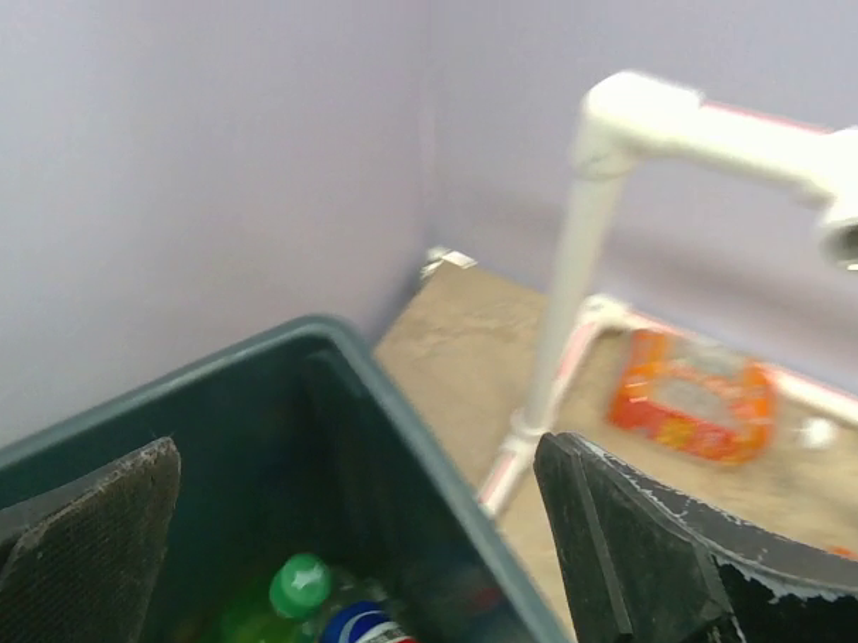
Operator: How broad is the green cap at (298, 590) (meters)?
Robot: 0.044
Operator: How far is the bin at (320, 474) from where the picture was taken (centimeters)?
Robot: 39.8
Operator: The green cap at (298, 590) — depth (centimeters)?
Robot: 42.1
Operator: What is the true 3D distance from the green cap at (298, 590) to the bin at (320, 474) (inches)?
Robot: 3.6
